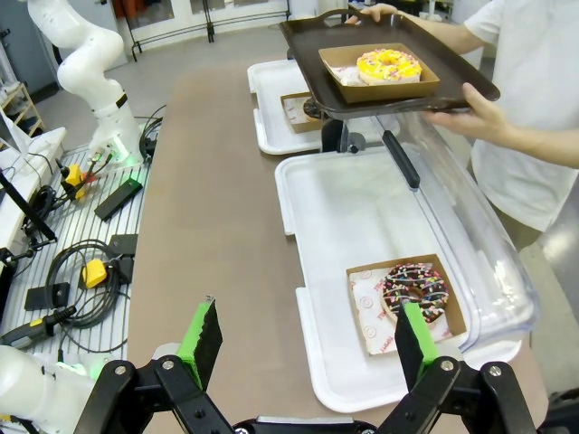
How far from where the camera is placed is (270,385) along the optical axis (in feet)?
1.301

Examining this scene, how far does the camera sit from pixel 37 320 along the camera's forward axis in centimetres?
56.7

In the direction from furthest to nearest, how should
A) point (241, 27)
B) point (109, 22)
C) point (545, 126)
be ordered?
point (241, 27), point (109, 22), point (545, 126)

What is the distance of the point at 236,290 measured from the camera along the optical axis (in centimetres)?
48.8

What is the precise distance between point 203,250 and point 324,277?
8.13 inches

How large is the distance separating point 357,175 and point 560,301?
1443mm

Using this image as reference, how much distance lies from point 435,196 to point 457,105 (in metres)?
0.180

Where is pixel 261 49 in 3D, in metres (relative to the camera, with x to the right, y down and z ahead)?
(-0.310, -1.869, 3.193)

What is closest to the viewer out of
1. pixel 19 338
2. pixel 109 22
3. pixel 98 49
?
pixel 19 338

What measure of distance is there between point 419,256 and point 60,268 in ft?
2.662

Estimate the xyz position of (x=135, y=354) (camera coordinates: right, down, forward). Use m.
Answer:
(-0.229, 0.194, 0.428)

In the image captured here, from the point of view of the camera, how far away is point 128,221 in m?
0.790

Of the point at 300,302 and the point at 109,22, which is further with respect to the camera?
the point at 109,22

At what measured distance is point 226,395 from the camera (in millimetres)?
390

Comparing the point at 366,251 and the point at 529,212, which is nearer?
the point at 366,251

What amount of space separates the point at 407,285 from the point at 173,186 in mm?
478

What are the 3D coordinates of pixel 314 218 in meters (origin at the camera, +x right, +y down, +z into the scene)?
(0.041, -0.010, 0.555)

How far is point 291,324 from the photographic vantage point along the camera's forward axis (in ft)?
1.473

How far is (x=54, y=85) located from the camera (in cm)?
331.0

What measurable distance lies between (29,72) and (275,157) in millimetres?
4490

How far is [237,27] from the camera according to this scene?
3702 mm

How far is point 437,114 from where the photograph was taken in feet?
1.387

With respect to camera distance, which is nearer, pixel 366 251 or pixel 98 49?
pixel 366 251
